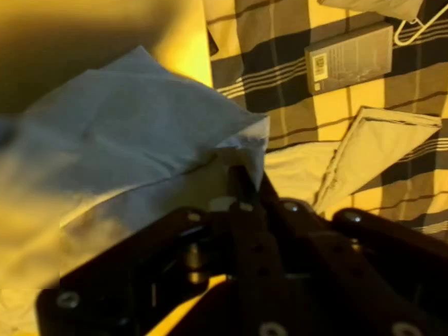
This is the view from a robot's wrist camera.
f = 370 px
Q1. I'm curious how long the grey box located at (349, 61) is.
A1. The longest measurement of the grey box located at (349, 61) is around 18.1 cm.

